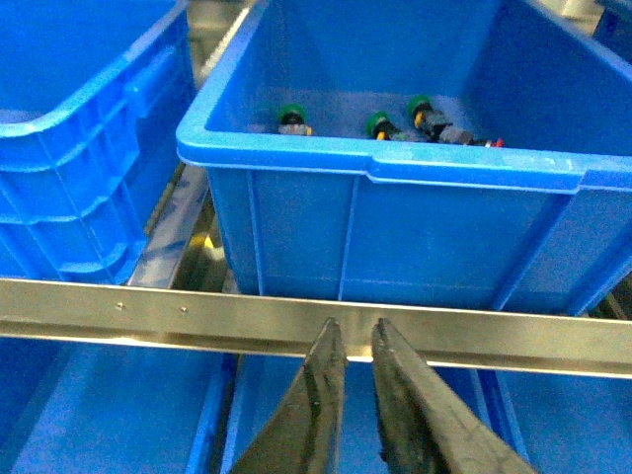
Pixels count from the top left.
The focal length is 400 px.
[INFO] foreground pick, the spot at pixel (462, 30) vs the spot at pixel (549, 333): The spot at pixel (549, 333).
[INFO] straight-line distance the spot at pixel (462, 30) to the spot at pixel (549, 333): 50 centimeters.
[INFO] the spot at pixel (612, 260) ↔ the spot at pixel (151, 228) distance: 41 centimeters.
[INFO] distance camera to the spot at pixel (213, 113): 26 centimeters.
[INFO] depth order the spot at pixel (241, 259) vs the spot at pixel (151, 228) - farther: The spot at pixel (151, 228).
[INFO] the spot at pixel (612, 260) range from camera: 29 centimeters.
